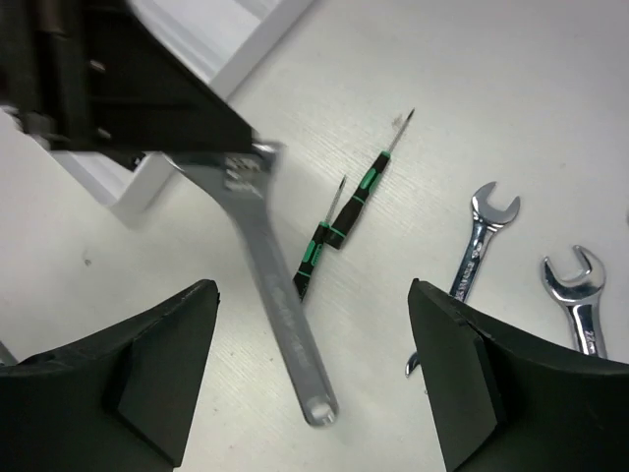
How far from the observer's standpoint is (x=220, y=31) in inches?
16.20

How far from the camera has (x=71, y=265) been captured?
0.422 metres

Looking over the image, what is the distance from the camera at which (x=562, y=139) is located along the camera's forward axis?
31.9 cm

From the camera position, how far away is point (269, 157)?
0.207 m

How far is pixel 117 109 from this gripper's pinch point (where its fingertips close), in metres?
0.117

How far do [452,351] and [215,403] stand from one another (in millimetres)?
316

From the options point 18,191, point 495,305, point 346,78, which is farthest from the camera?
point 18,191

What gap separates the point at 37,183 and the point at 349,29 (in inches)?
15.43

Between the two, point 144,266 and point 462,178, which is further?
point 144,266

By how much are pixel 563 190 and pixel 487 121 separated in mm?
84

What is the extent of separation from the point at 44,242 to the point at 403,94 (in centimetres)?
41.9

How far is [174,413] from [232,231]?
0.925 feet

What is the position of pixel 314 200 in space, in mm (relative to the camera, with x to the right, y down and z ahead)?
(3, -32, 364)

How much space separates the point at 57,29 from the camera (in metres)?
0.151

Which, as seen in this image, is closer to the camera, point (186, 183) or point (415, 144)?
point (415, 144)

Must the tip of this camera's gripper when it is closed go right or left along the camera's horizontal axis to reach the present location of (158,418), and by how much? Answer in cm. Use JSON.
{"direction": "left", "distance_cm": 3.8}

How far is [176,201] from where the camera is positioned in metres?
0.400

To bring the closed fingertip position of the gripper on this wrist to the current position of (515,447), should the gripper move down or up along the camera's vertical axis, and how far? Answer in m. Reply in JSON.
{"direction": "down", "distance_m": 0.018}

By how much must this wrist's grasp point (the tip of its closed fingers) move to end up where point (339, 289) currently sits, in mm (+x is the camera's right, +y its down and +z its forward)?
(25, 29, 198)

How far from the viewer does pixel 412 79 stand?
0.357 metres

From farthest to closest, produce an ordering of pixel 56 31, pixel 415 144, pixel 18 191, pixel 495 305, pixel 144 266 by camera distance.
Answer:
pixel 18 191 → pixel 144 266 → pixel 415 144 → pixel 495 305 → pixel 56 31

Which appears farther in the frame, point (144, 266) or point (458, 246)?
point (144, 266)

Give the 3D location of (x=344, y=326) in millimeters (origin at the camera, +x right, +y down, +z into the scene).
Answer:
(29, 81, 342)

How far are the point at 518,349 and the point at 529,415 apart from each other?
0.051ft

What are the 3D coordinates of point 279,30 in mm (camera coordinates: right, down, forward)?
(-31, -202, 383)

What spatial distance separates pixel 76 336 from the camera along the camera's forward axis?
0.408 metres

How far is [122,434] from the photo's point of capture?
0.078 meters
